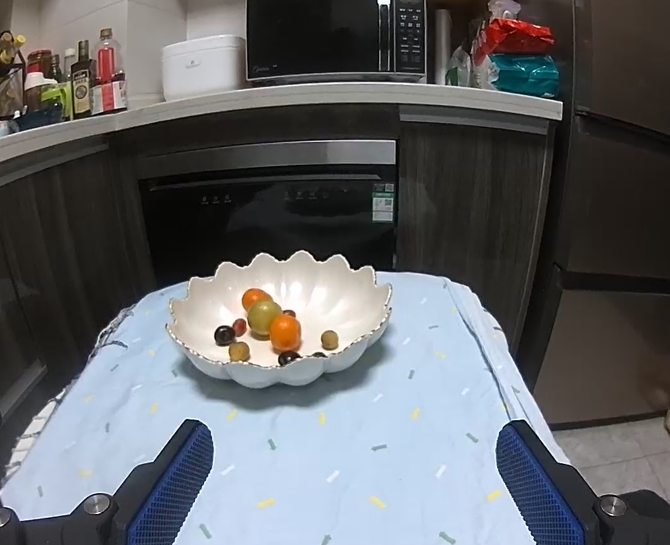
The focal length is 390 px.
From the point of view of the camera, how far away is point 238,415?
0.373 meters

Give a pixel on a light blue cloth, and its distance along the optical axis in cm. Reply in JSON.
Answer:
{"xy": [324, 509], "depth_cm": 26.7}

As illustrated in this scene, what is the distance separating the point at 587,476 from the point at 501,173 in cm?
75.7

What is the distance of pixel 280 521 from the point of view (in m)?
0.257

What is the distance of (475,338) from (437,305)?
3.73 inches

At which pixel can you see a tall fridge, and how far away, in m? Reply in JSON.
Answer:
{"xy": [666, 160], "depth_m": 0.563}

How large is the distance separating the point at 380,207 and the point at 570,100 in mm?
453

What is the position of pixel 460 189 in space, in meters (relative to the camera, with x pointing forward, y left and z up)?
(0.754, -0.251, 0.173)

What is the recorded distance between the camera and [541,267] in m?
0.787

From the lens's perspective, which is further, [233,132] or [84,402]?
[233,132]

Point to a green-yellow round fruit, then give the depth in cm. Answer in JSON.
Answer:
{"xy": [264, 315], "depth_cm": 47.8}

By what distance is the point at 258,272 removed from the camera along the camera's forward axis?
58.0cm

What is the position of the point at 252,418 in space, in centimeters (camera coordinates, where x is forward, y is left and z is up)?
(36.8, 8.5, -14.5)

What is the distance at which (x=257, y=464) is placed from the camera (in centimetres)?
31.3

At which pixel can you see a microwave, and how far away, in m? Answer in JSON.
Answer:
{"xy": [337, 37], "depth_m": 0.808}

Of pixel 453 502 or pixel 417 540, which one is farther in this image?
pixel 453 502

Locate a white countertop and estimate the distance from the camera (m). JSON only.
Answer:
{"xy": [286, 97], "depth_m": 0.681}

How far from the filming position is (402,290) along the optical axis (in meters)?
0.604

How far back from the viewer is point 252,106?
2.272 feet

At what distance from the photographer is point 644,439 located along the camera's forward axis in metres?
0.771

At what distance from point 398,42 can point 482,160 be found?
1.187 feet

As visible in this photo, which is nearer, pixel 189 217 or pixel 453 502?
pixel 453 502

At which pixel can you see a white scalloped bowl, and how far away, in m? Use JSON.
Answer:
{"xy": [229, 290], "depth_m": 0.551}
